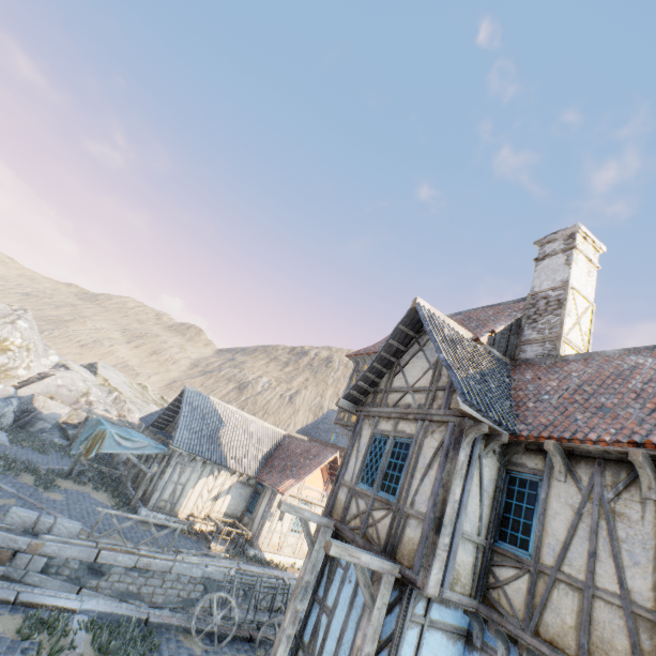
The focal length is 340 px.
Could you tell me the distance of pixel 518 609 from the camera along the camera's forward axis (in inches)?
211

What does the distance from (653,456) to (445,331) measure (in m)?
4.67

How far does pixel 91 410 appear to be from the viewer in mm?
21441

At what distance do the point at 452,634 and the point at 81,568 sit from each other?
1187 cm

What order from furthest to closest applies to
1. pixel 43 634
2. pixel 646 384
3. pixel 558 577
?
pixel 43 634 > pixel 646 384 > pixel 558 577

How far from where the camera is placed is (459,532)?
5957 mm

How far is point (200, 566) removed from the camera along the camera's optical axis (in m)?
13.6

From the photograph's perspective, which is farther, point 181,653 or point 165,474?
point 165,474

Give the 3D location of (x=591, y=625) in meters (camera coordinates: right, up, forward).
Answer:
(3.56, -4.03, 4.57)

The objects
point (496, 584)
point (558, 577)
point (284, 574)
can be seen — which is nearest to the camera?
point (558, 577)

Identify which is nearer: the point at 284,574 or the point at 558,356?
the point at 558,356

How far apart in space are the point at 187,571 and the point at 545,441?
14.1 metres

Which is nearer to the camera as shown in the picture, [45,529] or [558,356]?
[558,356]

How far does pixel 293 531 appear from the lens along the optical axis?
61.7ft

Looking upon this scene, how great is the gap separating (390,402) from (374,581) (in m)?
4.03

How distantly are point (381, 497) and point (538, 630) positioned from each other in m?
3.25

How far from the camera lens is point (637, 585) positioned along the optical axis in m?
4.39

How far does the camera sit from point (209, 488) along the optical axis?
60.1 ft

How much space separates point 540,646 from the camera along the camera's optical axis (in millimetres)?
4857

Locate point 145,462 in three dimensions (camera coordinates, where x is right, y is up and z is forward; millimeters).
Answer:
(-10496, -7801, 19671)

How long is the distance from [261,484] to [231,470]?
1904mm

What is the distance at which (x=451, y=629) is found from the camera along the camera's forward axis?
619 centimetres

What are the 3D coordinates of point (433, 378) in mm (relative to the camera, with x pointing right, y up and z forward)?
(2516, -1210, 8075)
